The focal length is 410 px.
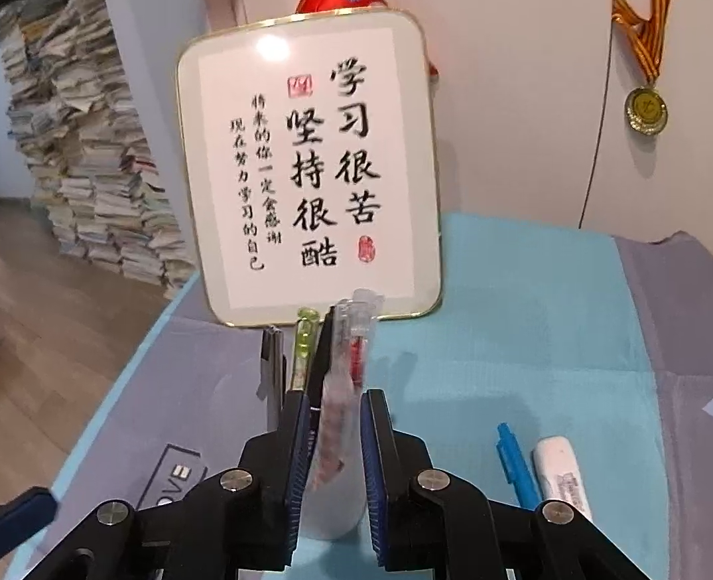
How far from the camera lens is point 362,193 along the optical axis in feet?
0.969

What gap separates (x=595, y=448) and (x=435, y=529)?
223 millimetres

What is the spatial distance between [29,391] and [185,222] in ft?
2.561

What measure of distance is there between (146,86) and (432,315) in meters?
0.632

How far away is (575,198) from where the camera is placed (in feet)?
1.756

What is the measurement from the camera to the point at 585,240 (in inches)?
15.02

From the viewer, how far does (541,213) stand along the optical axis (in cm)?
57.5

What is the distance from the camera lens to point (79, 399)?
2.951 ft

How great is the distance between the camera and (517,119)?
0.495 m

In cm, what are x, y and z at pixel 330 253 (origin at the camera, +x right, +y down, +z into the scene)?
(-2.0, -2.8, 31.0)

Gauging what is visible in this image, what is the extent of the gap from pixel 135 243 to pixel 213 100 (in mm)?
1003

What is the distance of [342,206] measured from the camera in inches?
11.76

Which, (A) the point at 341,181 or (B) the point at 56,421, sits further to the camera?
(B) the point at 56,421

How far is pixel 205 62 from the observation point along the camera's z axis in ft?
0.869

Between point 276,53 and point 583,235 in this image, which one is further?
point 583,235

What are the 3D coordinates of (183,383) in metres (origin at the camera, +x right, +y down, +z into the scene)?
(-0.136, 0.073, 0.295)

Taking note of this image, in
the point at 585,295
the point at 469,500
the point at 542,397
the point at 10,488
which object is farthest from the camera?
the point at 10,488
